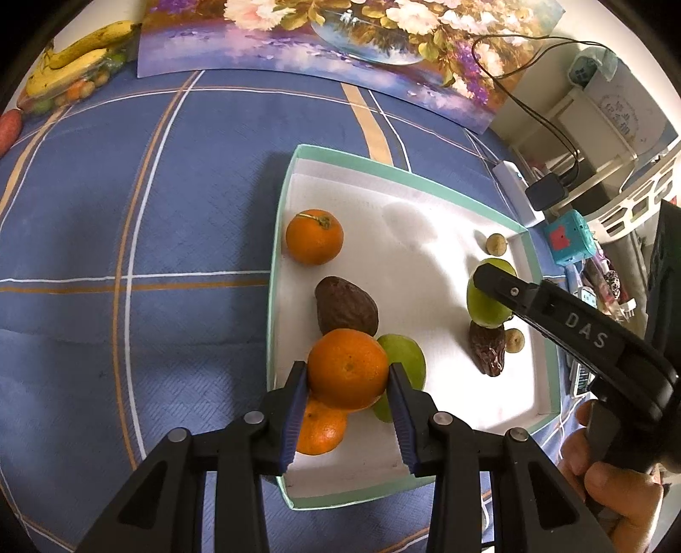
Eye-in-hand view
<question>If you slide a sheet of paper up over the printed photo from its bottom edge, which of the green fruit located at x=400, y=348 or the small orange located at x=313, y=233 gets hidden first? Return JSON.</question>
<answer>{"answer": "the green fruit"}</answer>
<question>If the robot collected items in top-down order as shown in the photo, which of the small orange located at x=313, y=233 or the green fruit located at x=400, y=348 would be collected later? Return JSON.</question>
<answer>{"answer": "the green fruit"}</answer>
